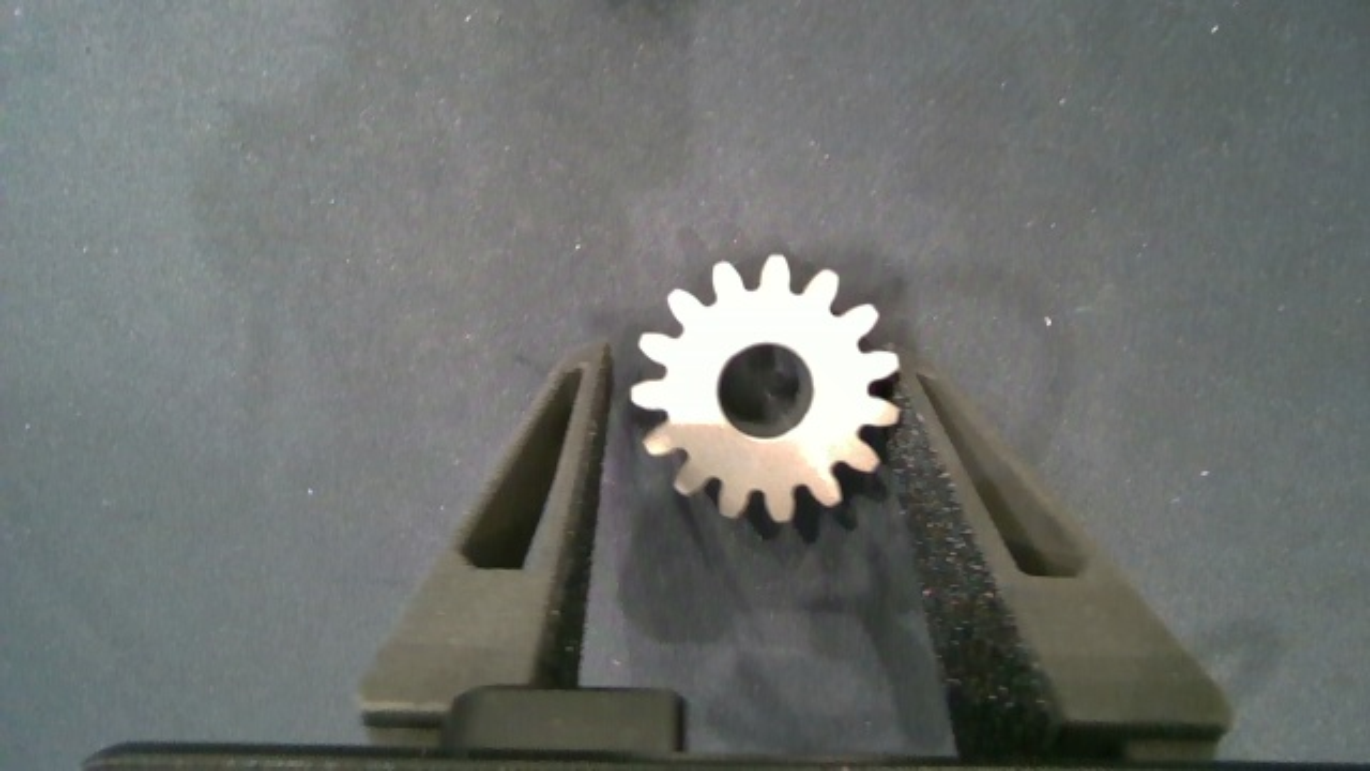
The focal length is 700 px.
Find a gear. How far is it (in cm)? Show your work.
Location: (767, 452)
Opposite edges: (634, 388), (868, 388)
Size in the image = 868 - 634 = 234 px
Physical size ≈ 3.5 cm
Depth = focal length * physical size / size in the image = 700 * 3.5 / 234 = 10.5 cm
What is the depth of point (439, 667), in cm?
6.7
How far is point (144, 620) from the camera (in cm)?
14.5
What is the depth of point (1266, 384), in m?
0.133
